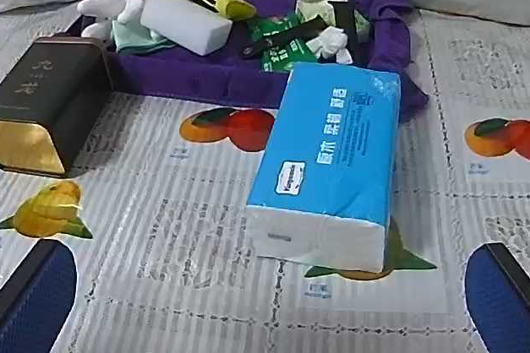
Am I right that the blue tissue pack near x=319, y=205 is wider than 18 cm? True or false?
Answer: false
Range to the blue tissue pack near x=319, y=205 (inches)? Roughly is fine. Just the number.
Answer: 12
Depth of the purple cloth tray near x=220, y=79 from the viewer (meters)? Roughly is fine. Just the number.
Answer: 0.46
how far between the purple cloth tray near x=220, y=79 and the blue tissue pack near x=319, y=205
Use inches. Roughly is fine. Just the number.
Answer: 7
